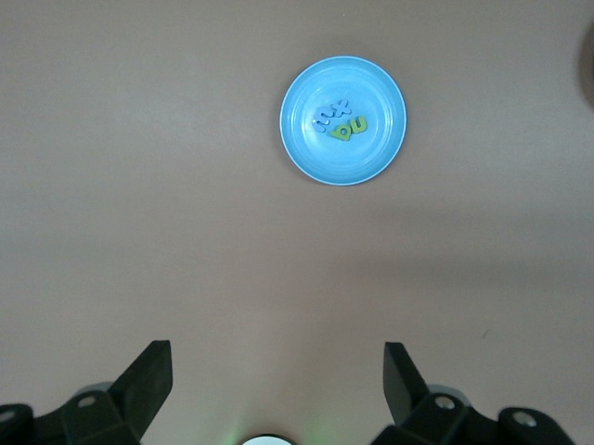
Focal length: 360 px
Prompt: Checking: how far is the blue plate at <343, 110> from my camera right now?
Response: The blue plate at <343, 110> sits about 58.3 cm away.

Prompt: 40 cm of clearance, enough for the blue plate at <343, 110>? True or false?
Response: true

